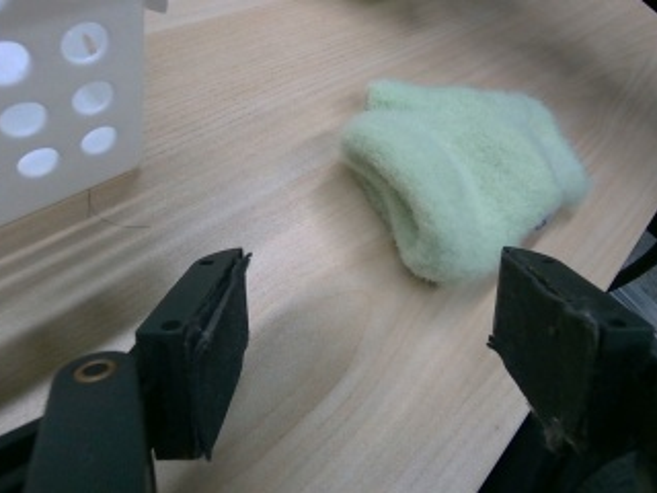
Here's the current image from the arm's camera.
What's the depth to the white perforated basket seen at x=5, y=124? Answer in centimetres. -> 9.2
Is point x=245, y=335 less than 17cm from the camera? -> Yes
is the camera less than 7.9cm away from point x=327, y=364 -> No
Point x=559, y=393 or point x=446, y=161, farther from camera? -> point x=446, y=161
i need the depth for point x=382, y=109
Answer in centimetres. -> 15.9
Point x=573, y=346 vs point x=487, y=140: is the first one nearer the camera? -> Yes
